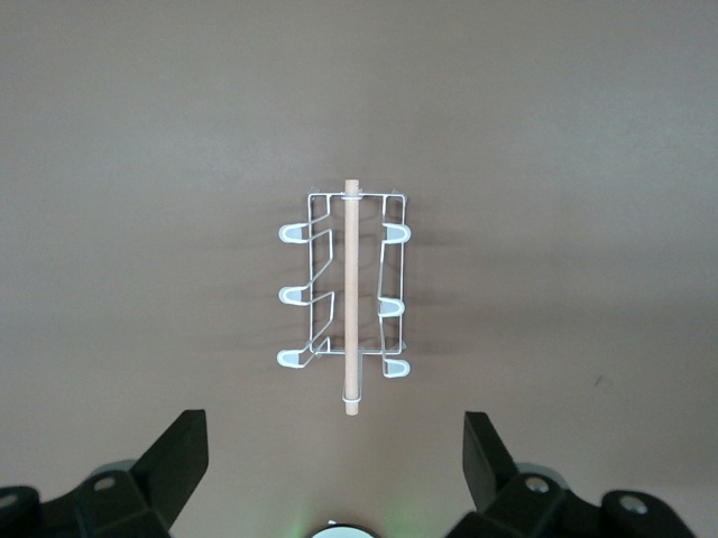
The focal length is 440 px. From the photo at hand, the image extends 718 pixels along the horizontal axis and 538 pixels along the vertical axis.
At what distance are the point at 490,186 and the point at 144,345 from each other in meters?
0.559

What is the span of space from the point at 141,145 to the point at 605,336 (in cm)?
71.7

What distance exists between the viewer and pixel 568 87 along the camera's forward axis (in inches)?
22.61

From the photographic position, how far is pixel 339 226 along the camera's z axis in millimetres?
612

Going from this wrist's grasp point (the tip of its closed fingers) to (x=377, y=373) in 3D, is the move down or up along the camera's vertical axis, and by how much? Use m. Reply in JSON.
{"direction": "down", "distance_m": 0.088}

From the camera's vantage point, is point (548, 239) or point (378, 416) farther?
point (378, 416)

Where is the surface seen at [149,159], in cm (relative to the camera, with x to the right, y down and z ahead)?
(-29.7, -16.0, 60.4)

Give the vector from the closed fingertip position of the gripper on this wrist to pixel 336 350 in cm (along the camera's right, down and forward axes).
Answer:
(-2.9, 5.0, 47.7)

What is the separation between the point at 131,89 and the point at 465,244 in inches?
19.93

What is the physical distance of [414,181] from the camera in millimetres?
601

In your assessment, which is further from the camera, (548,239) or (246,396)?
(246,396)

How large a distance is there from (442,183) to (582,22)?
0.886 feet

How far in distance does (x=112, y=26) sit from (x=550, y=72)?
23.03 inches

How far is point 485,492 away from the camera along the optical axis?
0.127 meters

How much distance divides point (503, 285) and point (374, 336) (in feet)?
0.658

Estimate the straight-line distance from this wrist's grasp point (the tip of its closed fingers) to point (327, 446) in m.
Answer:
0.554

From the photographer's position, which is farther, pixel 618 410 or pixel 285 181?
pixel 618 410

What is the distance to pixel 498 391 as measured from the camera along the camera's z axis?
0.653 meters

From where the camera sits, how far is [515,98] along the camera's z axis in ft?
1.897

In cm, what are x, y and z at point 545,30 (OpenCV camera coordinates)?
(23.9, -31.7, 56.2)

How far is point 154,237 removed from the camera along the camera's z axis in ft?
2.045

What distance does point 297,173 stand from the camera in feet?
1.978

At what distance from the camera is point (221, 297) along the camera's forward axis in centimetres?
63.7

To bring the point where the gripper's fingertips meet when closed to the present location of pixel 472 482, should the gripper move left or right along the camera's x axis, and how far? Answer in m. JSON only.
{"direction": "right", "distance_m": 0.046}

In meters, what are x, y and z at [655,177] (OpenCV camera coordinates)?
(0.403, -0.132, 0.592)
